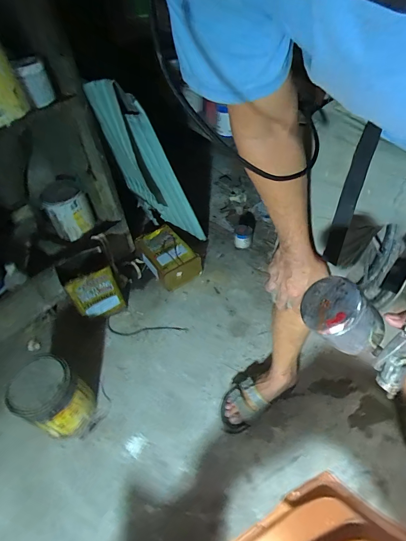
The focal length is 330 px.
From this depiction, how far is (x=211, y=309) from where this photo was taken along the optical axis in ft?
3.982

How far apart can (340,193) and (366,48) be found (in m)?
0.332

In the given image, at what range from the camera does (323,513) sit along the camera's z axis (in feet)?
1.816

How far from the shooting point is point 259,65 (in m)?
0.314

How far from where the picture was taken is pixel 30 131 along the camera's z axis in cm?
94.5

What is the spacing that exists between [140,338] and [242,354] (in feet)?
1.193

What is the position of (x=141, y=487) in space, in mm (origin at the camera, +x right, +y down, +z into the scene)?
(-161, 571, 869)

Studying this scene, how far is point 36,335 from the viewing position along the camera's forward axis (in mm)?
1188

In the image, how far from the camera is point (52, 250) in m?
1.322

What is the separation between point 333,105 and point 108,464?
0.986 m

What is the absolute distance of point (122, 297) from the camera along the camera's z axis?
3.983 ft

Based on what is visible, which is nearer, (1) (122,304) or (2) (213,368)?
(2) (213,368)

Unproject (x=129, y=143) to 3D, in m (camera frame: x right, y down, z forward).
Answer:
(-0.232, -0.403, 1.048)

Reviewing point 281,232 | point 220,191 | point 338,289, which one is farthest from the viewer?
point 220,191

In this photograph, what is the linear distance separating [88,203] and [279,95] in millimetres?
1156

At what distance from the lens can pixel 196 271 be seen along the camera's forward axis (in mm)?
1319

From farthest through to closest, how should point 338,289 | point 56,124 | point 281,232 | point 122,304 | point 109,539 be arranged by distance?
point 122,304 > point 56,124 > point 109,539 > point 281,232 > point 338,289

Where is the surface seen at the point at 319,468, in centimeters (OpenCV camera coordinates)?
(30.7, 51.9, 86.7)

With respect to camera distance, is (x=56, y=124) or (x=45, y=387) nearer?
(x=45, y=387)

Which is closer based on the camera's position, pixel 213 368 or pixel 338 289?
pixel 338 289

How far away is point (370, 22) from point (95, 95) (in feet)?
2.903

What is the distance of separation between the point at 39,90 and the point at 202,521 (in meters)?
1.222

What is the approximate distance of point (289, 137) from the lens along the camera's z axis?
1.416ft
